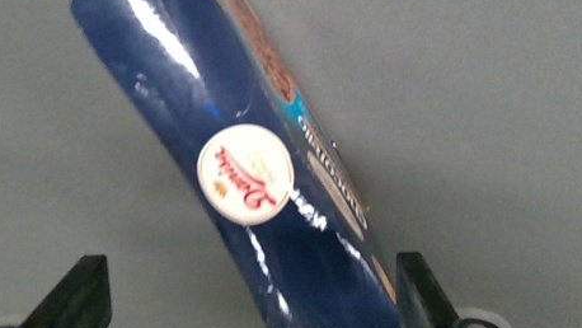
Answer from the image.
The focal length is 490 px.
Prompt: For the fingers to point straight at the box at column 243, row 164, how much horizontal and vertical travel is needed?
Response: You'd go 0.1 cm left and 3.0 cm up.

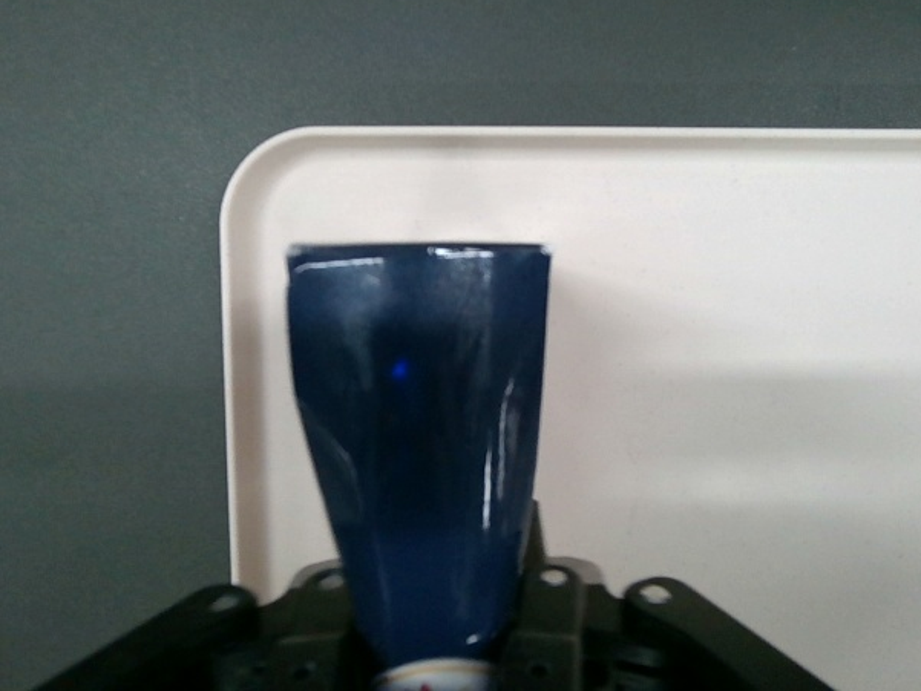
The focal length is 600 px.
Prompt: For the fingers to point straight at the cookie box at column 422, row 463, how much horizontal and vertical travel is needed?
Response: You'd go 0.1 cm left and 3.8 cm up.

